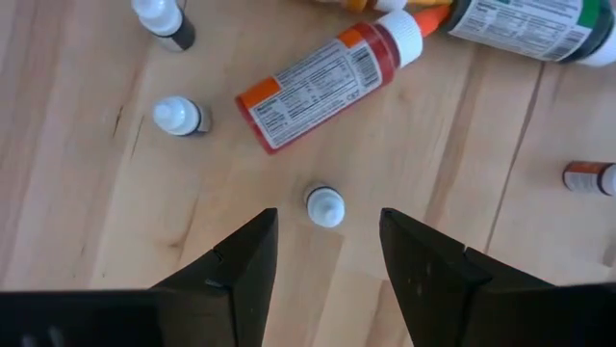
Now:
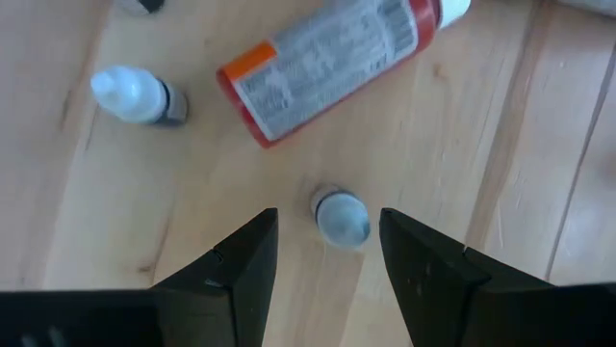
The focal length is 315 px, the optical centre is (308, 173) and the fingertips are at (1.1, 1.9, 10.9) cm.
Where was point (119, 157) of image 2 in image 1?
[157, 159]
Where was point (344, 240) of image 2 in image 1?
[327, 222]
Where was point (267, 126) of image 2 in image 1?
[272, 139]
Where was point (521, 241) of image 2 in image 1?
[465, 225]
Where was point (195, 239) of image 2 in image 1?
[214, 223]
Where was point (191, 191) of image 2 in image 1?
[212, 186]
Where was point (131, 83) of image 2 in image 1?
[180, 110]
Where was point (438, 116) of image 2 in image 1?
[402, 130]
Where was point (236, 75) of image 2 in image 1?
[251, 104]
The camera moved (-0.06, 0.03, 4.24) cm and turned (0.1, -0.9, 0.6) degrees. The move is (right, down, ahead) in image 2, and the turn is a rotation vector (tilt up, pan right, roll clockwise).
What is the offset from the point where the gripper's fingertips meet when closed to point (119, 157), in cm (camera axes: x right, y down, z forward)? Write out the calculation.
Same point in image 1: (157, 159)
Lens distortion: small
With the camera's turn undone = (157, 159) rotated by (-0.1, 0.9, -0.6) degrees = (163, 161)
Shift in x = 163 − 119 = 44 px
Pixels from centre = 163 − 308 = -145 px
Depth = (focal length × move right − pixels from centre × move ahead) ÷ shift = (315 × (-0.06) − (-145) × 4.24) ÷ 44 = (-18.9 − (-614.8)) ÷ 44 = 595.9 ÷ 44 = 13.5 cm
Right of the camera = (x − centre x) × depth ÷ focal length = (119 − 308) × 13.5 ÷ 315 = -8.1 cm
Down from the camera = (y − centre y) × depth ÷ focal length = (157 − 173) × 13.5 ÷ 315 = -0.7 cm
Offset = (right, down, depth) − fingertips = (-8.1, -0.7, 13.5) − (1.1, 1.9, 10.9) = (-9.2, -2.6, 2.6) cm
Between the fingers? no
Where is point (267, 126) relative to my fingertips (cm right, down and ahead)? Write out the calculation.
Same point in image 1: (272, 139)
Lens distortion: small
With the camera's turn undone = (272, 139) rotated by (-0.1, 0.9, -0.6) degrees = (277, 140)
Shift in y = 140 − 126 = 14 px
Pixels from centre = 140 − 173 = -33 px
Depth = (focal length × move down − pixels from centre × move ahead) ÷ shift = (315 × 0.03 − (-33) × 4.24) ÷ 14 = (9.45 − (-139.92)) ÷ 14 = 149.37 ÷ 14 = 10.7 cm
Right of the camera = (x − centre x) × depth ÷ focal length = (267 − 308) × 10.7 ÷ 315 = -1.4 cm
Down from the camera = (y − centre y) × depth ÷ focal length = (126 − 173) × 10.7 ÷ 315 = -1.6 cm
Offset = (right, down, depth) − fingertips = (-1.4, -1.6, 10.7) − (1.1, 1.9, 10.9) = (-2.5, -3.5, -0.2) cm
Between the fingers? no
